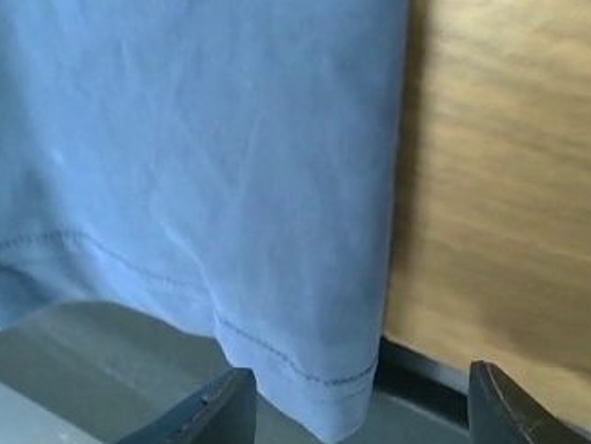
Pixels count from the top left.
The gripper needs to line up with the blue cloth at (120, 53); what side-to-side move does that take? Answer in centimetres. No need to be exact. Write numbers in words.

five centimetres left

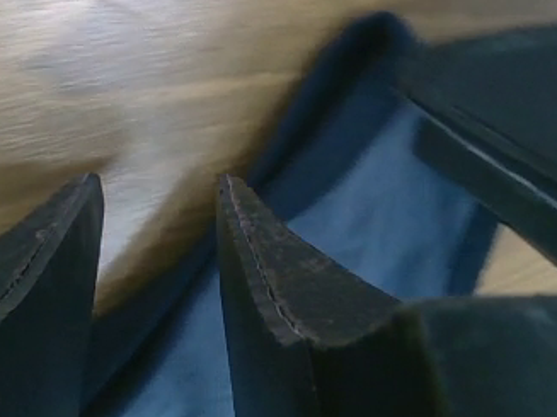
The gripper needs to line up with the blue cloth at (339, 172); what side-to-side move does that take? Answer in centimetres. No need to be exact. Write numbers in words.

five centimetres right

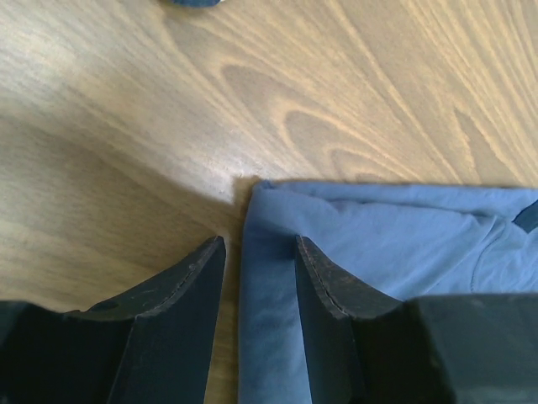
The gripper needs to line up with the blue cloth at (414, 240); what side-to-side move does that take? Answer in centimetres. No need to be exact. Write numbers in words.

ten centimetres right

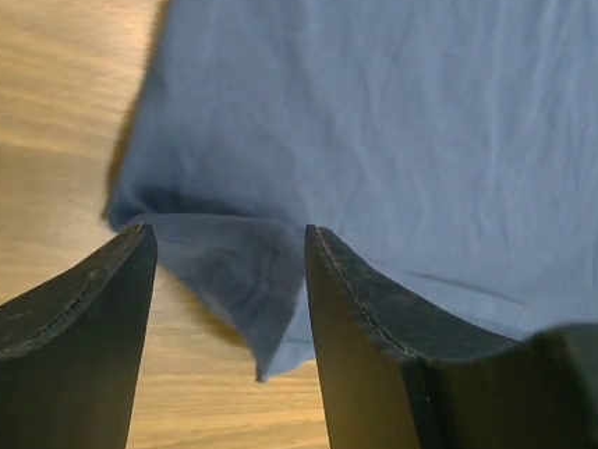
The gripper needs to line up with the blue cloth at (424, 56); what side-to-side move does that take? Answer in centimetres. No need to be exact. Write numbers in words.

ten centimetres right

